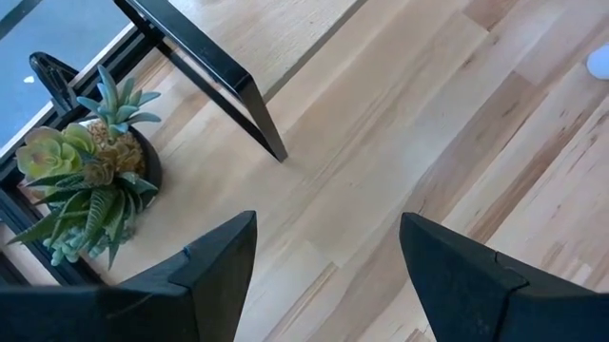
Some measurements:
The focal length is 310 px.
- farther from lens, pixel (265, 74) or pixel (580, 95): pixel (580, 95)
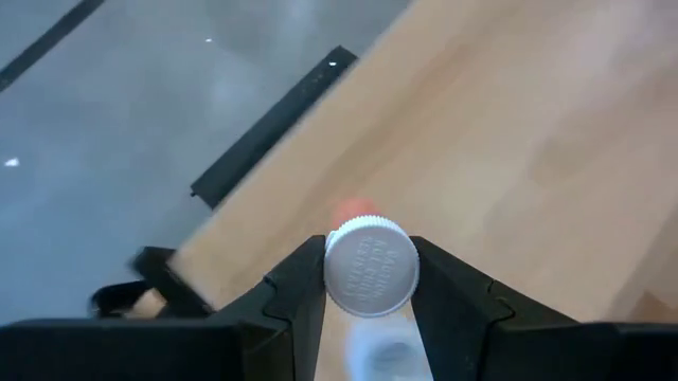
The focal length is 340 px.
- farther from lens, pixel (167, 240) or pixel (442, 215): pixel (167, 240)
